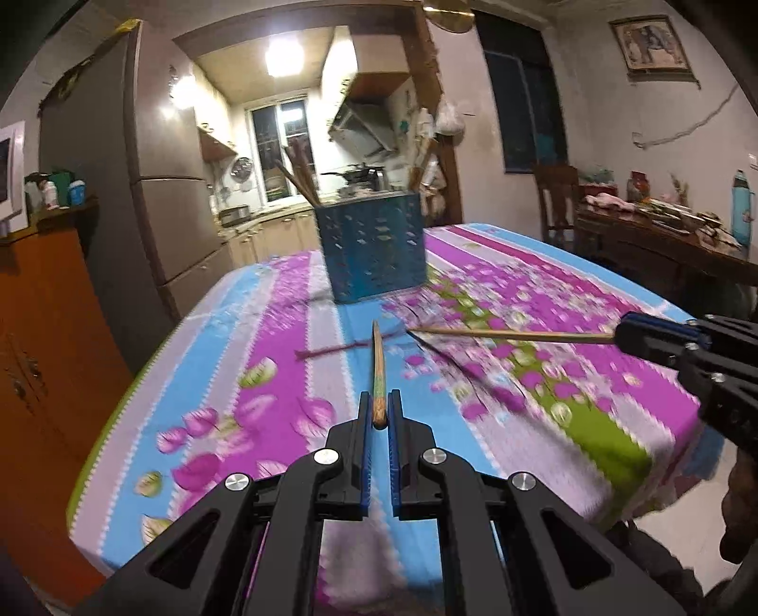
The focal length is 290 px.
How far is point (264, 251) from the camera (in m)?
2.716
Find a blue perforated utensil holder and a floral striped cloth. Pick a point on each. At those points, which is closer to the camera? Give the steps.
Blue perforated utensil holder: pixel (372, 238), depth ≈ 37.7 cm
Floral striped cloth: pixel (604, 424), depth ≈ 15.8 cm
Comparison: 15.8 < 37.7
Closer to the camera: floral striped cloth
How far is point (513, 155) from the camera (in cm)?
156.0
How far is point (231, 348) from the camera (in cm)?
35.0
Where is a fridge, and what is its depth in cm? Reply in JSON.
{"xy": [154, 249], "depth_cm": 68.1}
